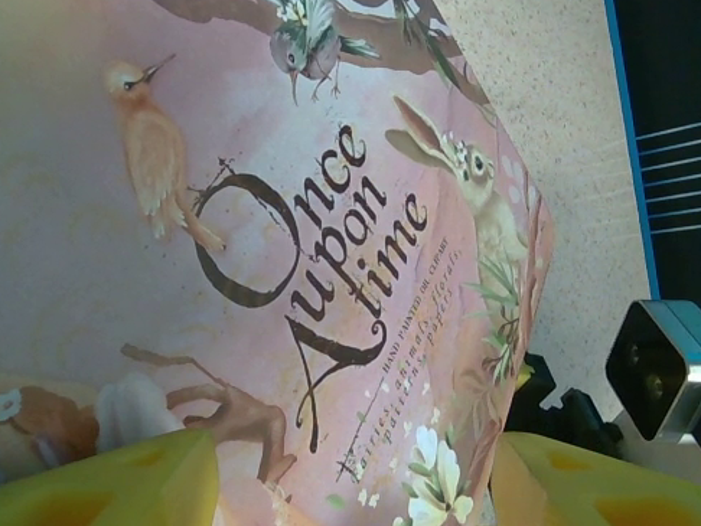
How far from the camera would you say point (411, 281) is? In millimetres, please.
153 millimetres

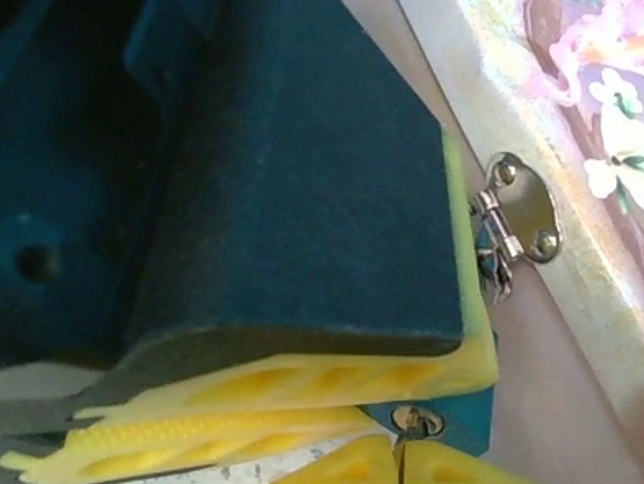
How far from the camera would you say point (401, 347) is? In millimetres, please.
64 millimetres

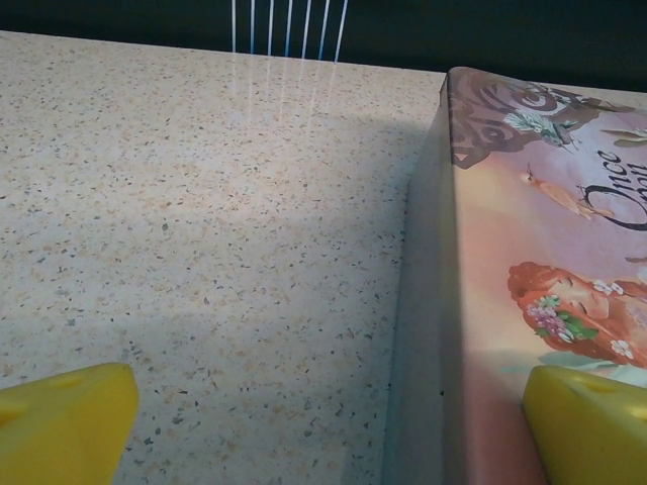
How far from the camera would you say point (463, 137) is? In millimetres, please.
177 millimetres

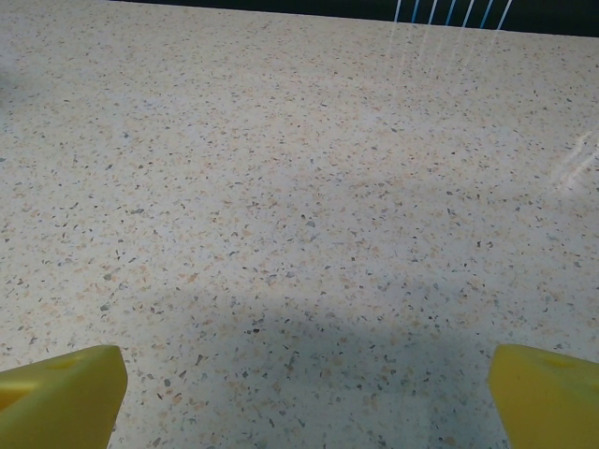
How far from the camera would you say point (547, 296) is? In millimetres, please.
185 millimetres

